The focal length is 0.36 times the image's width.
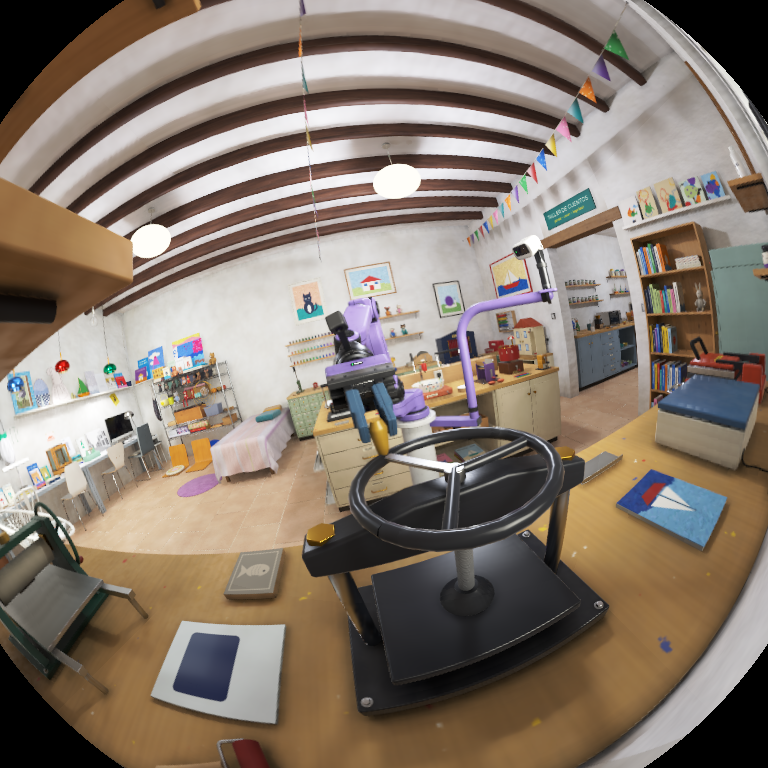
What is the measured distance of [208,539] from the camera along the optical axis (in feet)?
6.10

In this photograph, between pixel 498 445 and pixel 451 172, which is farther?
pixel 451 172

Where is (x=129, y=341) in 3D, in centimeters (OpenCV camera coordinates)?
(-530.8, -88.6, 407.3)

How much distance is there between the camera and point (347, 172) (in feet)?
7.83

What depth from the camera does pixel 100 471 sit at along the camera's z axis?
2.75 meters

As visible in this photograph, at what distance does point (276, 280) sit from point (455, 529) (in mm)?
5118

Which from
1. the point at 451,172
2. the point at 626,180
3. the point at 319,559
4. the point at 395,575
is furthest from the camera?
the point at 451,172

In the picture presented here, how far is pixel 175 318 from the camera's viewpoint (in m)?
4.23

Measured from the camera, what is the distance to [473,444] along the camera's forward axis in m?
2.53

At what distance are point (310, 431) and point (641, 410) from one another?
4.59 m

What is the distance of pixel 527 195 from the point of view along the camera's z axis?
2989 millimetres

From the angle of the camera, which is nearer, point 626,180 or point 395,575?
point 395,575

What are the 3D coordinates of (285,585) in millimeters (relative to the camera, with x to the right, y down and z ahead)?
(-202, 414, 445)

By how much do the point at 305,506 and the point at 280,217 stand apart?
3.63 metres

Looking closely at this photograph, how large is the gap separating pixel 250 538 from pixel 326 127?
12.024 feet

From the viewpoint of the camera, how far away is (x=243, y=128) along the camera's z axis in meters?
1.44

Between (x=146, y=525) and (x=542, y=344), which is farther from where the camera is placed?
(x=542, y=344)

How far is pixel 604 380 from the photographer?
3627mm

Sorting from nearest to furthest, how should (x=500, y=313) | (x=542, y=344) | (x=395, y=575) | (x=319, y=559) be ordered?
1. (x=319, y=559)
2. (x=395, y=575)
3. (x=542, y=344)
4. (x=500, y=313)

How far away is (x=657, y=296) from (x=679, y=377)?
747 millimetres

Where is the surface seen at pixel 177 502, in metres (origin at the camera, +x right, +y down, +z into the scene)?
(-2.577, 1.479, 2.602)

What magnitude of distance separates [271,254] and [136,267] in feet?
7.92

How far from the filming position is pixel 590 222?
2183mm
